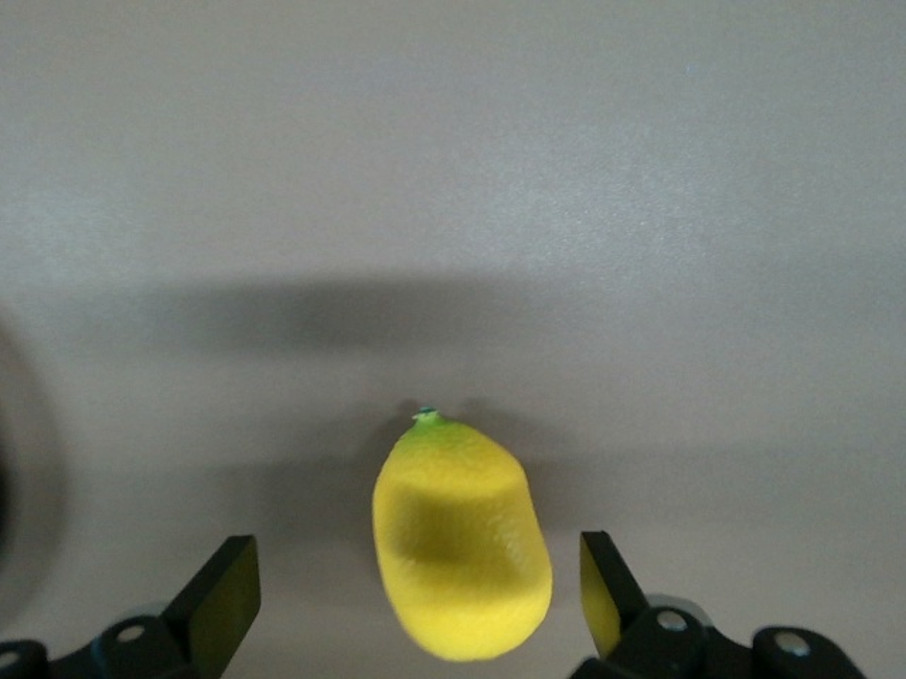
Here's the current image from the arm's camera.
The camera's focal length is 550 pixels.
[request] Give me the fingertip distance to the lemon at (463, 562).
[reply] Roughly 17 millimetres.
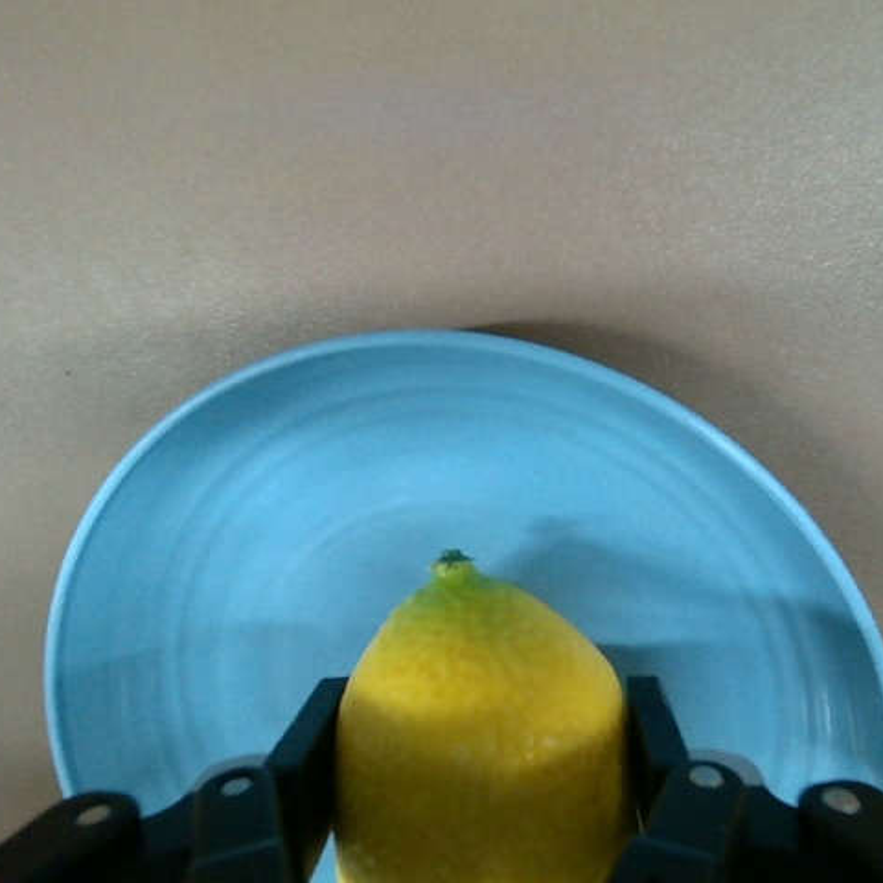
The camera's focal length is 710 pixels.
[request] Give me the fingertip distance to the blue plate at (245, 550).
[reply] Roughly 71 millimetres.
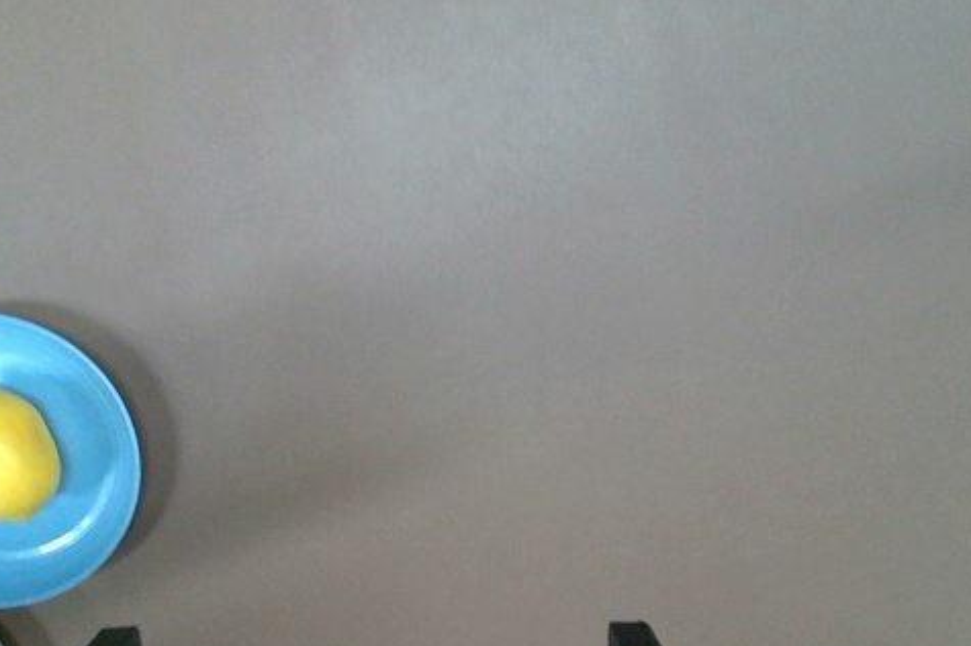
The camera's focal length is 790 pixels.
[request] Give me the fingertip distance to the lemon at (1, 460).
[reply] Roughly 393 millimetres.
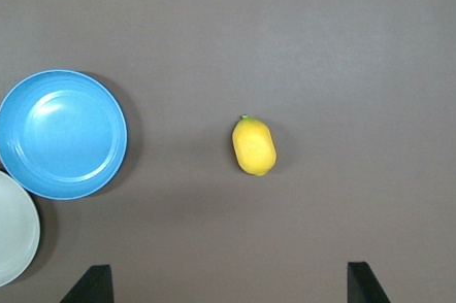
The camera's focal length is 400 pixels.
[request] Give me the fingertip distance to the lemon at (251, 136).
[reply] Roughly 411 millimetres.
